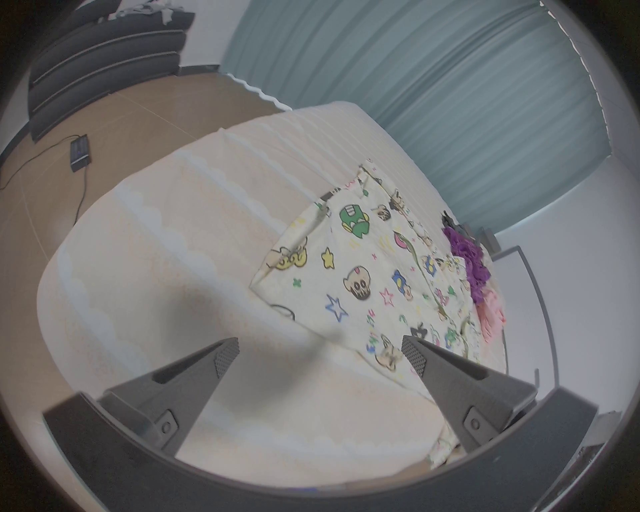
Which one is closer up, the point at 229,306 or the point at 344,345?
The point at 229,306.
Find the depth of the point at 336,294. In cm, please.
16.1cm.
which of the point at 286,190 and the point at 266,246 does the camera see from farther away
The point at 286,190.
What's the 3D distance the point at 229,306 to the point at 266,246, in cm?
6.1cm.
